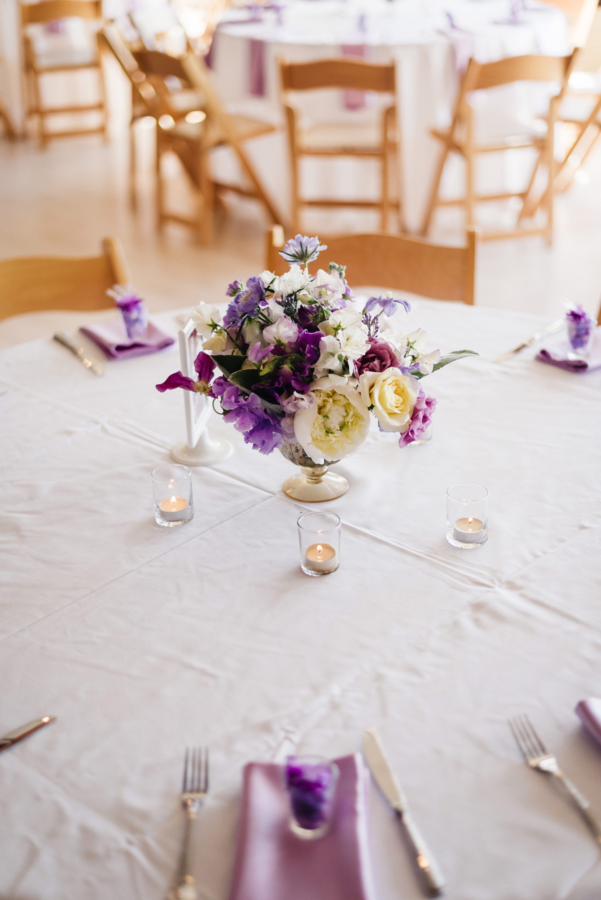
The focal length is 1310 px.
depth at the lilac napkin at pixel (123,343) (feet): 7.1
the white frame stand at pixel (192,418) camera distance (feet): 6.1
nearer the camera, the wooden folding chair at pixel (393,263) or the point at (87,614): point at (87,614)
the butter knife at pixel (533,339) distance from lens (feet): 7.1
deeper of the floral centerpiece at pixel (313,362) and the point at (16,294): point at (16,294)
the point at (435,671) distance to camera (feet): 5.0
